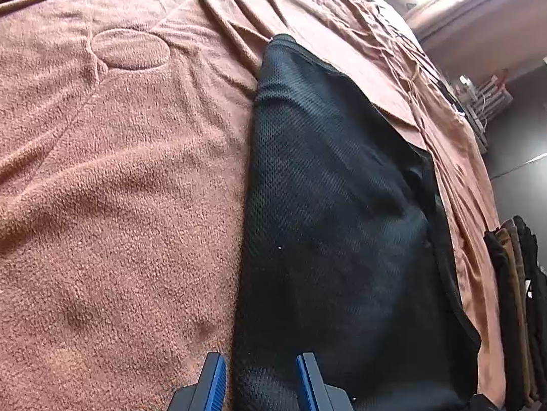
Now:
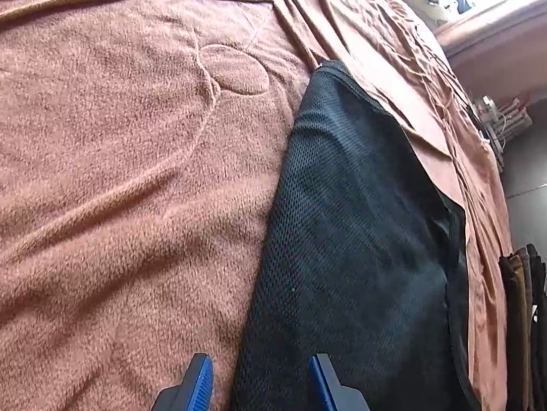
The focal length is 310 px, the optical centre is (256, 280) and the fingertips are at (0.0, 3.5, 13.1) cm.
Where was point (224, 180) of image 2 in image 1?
[92, 154]
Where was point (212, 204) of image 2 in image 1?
[67, 178]
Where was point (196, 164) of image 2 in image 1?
[64, 142]
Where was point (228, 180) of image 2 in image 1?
[97, 153]
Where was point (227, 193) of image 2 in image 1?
[91, 166]
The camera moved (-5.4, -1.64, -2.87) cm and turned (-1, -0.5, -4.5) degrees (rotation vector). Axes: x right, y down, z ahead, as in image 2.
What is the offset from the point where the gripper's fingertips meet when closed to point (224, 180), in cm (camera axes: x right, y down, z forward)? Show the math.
Same point in image 1: (92, 154)
Lens distortion: too large to triangulate
Depth by eye ~ 15.0 cm
Right of the camera ~ -1.6 cm
Down from the camera ~ -5.0 cm
Offset = (right, down, depth) - fingertips = (-1.6, -5.0, 15.0) - (0.0, 3.5, 13.1) = (-1.6, -8.5, 1.9) cm
If I closed now, would that point be between the fingertips? no
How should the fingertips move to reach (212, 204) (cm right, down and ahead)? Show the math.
Same point in image 1: (67, 178)
Lens distortion: too large to triangulate
Depth by eye ~ 13.9 cm
Right of the camera = (x - centre x) * depth / focal length = (212 - 256) * 13.9 / 310 = -2.0 cm
Down from the camera = (y - centre y) * depth / focal length = (204 - 280) * 13.9 / 310 = -3.4 cm
Offset = (right, down, depth) - fingertips = (-2.0, -3.4, 13.9) - (0.0, 3.5, 13.1) = (-2.0, -6.9, 0.8) cm
If I closed now, would that point be between the fingertips? no
